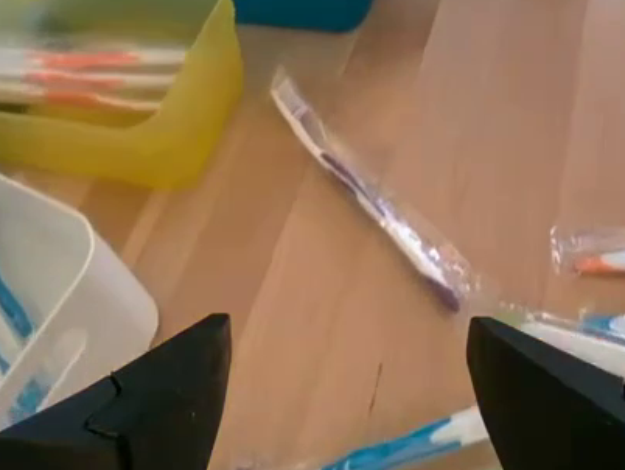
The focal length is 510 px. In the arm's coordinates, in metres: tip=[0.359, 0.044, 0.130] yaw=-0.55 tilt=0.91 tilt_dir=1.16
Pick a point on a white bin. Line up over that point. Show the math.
White bin: pixel (33, 290)
Where the gripper would land: (377, 444)
Error right in the image ≈ -0.197 m
Error up in the image ≈ 0.093 m
Image right, in the arm's axes = (cos(yaw), sin(yaw)) = (cos(-0.55), sin(-0.55)) = (0.853, -0.523)
Image up, in the arm's axes = (-sin(yaw), cos(yaw)) = (0.523, 0.853)
Move = error right * image right + error up * image up = -0.197 * (0.853, -0.523) + 0.093 * (0.523, 0.853) = (-0.119, 0.182) m
Goal = tip + move = (0.359, 0.044) + (-0.119, 0.182) = (0.240, 0.226) m
Length of the move = sqrt((-0.119)^2 + 0.182^2) = 0.217 m
Lined up to begin with (within 0.02 m)? 0.217 >= 0.02, so no
